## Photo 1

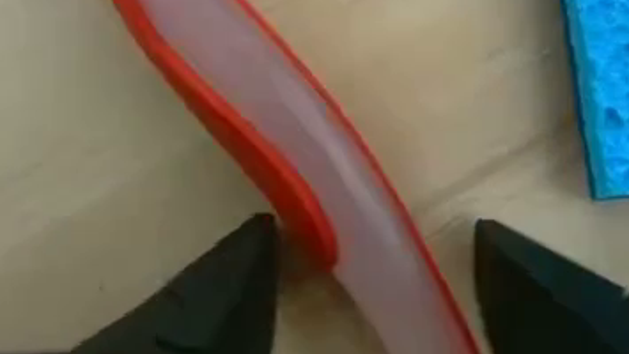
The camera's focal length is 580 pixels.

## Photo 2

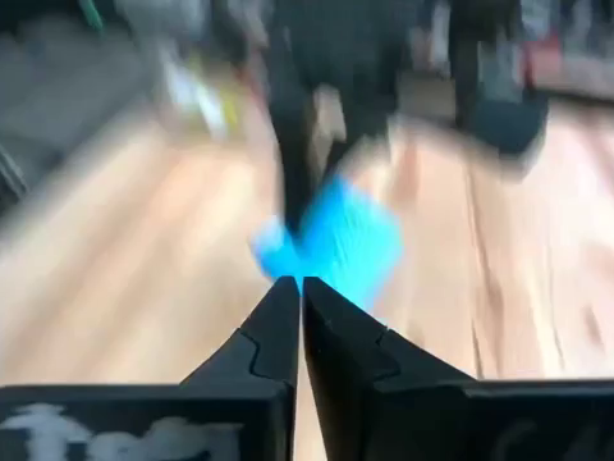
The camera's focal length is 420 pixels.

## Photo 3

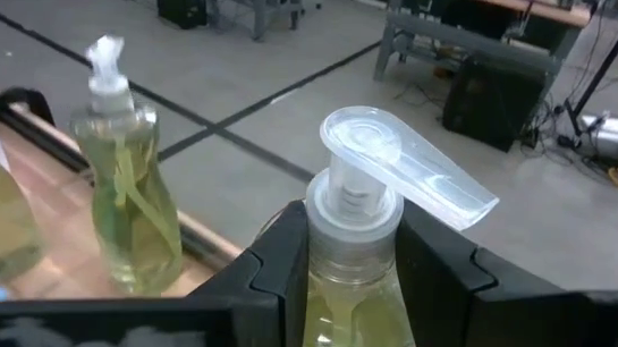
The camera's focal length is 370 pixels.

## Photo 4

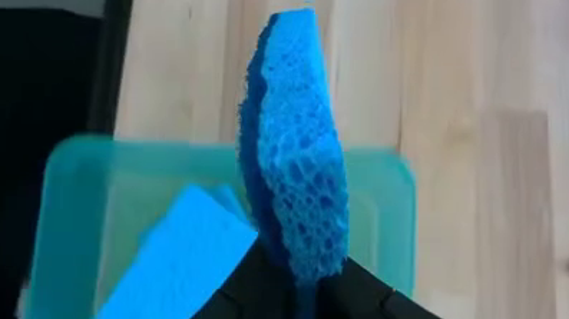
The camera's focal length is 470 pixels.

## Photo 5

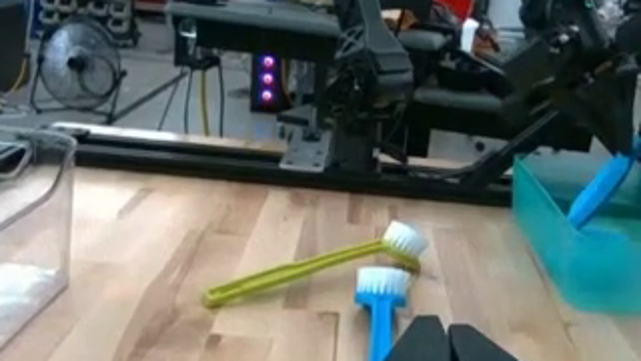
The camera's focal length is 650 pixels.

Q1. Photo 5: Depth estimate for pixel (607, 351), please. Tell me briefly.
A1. Maybe 0.444 m.

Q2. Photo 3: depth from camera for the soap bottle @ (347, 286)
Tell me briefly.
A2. Maybe 0.108 m.

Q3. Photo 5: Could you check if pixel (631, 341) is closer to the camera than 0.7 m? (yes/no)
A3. yes

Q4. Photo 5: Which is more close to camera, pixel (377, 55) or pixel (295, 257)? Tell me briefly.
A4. It's pixel (295, 257).

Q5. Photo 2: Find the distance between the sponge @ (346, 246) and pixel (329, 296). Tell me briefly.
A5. About 0.143 m, straight-line.

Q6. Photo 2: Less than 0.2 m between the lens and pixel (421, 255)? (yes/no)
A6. no

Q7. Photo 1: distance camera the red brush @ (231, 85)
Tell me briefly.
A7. 0.093 m.

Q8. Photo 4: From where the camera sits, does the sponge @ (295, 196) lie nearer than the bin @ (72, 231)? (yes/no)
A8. yes

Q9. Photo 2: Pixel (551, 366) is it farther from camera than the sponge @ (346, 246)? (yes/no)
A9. yes

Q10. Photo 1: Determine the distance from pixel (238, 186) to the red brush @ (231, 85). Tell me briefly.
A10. Looks like 0.028 m.

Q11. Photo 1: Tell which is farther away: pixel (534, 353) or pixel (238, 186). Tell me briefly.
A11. Pixel (238, 186) sits farther back.

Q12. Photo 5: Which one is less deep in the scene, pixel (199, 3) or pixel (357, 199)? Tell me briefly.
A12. pixel (357, 199)

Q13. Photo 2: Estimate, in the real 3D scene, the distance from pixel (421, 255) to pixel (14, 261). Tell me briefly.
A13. Close to 0.342 m.

